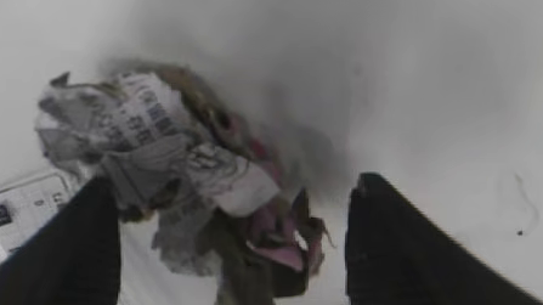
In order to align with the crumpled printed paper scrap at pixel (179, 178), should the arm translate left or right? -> left
